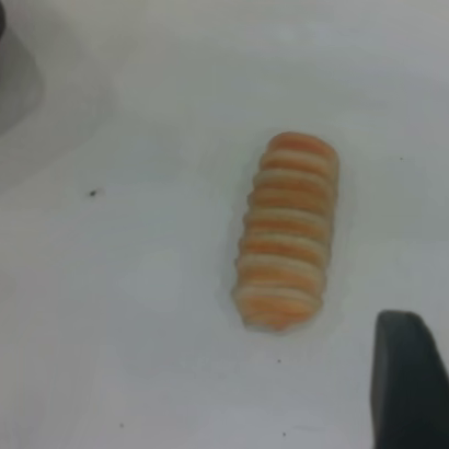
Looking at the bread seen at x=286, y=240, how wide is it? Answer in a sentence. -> The width across the bread seen at x=286, y=240 works out to 6.0 cm.
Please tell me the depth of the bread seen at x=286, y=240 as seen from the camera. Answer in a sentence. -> Relative to the camera, the bread seen at x=286, y=240 sits at a depth of 44.4 cm.
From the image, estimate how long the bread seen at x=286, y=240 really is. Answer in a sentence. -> At its longest, the bread seen at x=286, y=240 measures roughly 14.2 cm.
